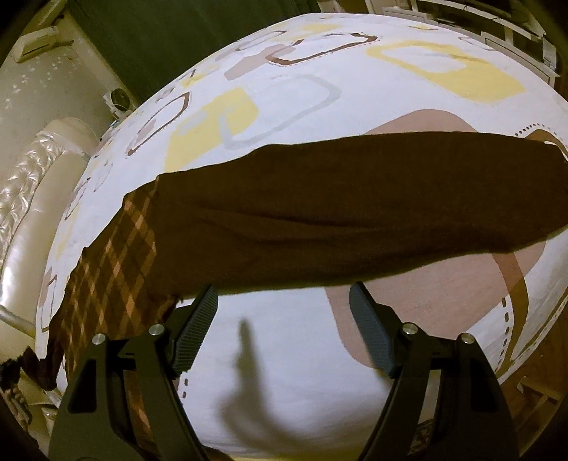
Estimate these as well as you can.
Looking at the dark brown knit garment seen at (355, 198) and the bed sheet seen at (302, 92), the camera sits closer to the dark brown knit garment.
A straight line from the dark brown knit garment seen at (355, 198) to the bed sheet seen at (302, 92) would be 20.0 cm long.
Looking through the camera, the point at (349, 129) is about 18.4 cm away.
